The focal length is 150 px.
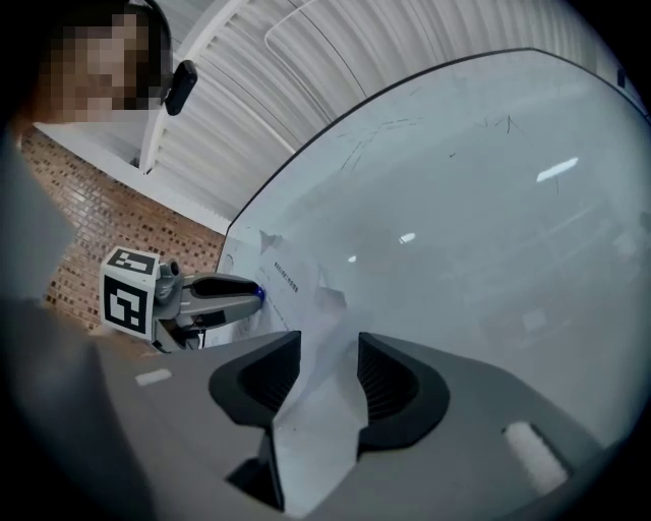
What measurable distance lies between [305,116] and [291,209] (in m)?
1.386

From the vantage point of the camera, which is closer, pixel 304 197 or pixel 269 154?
pixel 304 197

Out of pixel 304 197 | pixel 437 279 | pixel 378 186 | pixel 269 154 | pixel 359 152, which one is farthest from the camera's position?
pixel 269 154

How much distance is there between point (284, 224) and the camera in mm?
246

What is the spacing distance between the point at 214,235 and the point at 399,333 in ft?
6.881

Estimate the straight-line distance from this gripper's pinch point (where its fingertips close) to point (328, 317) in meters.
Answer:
0.027

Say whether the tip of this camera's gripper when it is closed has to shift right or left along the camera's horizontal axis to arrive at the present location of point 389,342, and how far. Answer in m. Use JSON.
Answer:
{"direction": "right", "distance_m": 0.043}

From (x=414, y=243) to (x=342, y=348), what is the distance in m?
0.100

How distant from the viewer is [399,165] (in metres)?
0.139

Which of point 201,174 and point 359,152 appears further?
point 201,174

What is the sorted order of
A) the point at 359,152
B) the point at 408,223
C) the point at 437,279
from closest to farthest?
the point at 437,279 < the point at 408,223 < the point at 359,152

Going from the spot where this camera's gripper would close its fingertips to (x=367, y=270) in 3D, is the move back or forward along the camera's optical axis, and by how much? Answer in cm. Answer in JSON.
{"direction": "forward", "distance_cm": 1.8}

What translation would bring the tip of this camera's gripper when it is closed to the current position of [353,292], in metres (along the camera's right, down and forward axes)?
(0.029, -0.025, 0.019)

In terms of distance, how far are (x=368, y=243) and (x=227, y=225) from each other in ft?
7.142

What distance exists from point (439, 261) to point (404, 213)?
5.1 centimetres

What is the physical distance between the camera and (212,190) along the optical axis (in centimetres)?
155.4

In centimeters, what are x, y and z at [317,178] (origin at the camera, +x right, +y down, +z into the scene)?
(-1.5, -13.0, 23.1)

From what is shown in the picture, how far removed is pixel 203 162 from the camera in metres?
1.225

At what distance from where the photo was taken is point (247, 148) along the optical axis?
3.972 feet

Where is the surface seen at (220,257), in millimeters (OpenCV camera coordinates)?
(-392, -5, 500)

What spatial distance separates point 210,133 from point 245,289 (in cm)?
175.7

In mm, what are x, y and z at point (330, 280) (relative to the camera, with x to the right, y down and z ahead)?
(3, 20, 146)

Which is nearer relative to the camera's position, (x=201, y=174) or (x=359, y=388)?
(x=359, y=388)

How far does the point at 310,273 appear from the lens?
0.542ft

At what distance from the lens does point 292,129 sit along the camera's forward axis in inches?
44.08

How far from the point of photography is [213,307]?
0.149m

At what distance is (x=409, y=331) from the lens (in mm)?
89
